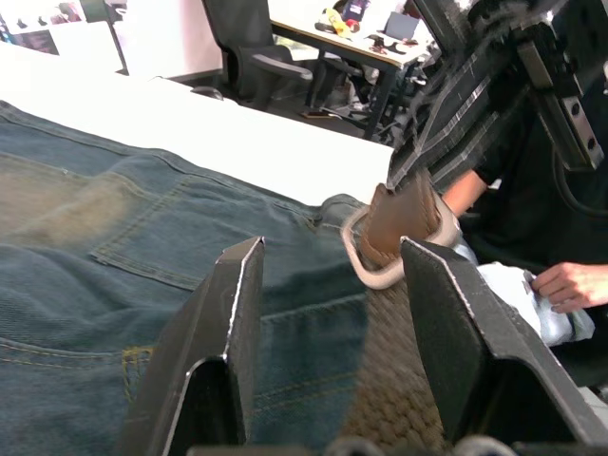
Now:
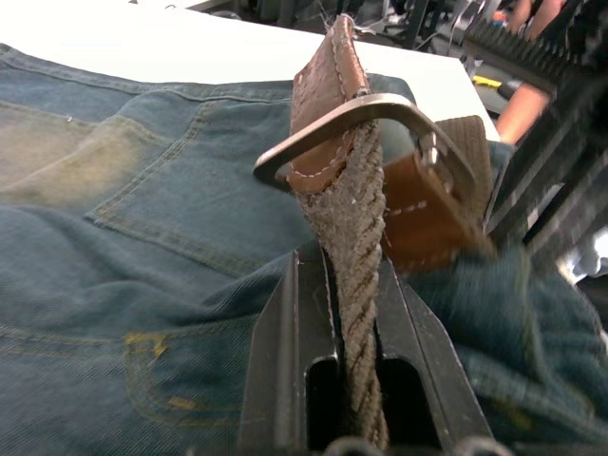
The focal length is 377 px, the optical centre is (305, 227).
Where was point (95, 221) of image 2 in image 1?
[98, 259]
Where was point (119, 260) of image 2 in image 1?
[119, 292]
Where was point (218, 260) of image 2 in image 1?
hidden
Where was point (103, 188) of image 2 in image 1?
[102, 232]
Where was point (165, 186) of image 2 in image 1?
[155, 233]
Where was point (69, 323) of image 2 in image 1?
[81, 339]
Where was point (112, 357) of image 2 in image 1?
[117, 368]
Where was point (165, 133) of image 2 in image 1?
[154, 189]
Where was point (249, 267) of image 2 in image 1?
hidden
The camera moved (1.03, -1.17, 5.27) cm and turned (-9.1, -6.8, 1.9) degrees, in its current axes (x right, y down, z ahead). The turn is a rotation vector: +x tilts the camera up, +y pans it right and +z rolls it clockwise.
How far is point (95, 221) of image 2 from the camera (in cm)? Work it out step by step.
Same point in image 1: (98, 259)
Lens distortion: small
With the camera's turn undone = (98, 259) rotated by (9.1, 6.8, -1.9) degrees = (153, 205)
Shift in x = 153 - 95 = 58 px
Pixels from centre = 153 - 305 = -152 px
Depth = (focal length · move right - pixels from centre · move ahead) / shift = (377 · 1.03 - (-152) · 5.27) / 58 = (388.31 - (-801.04)) / 58 = 1189.35 / 58 = 20.5 cm
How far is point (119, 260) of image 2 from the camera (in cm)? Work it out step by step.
Same point in image 1: (119, 292)
Lens distortion: small
With the camera's turn undone = (119, 292) rotated by (9.1, 6.8, -1.9) degrees = (175, 235)
Shift in x = 175 - 119 = 56 px
Pixels from centre = 175 - 305 = -130 px
Depth = (focal length · move right - pixels from centre · move ahead) / shift = (377 · 1.03 - (-130) · 5.27) / 56 = (388.31 - (-685.1)) / 56 = 1073.41 / 56 = 19.2 cm
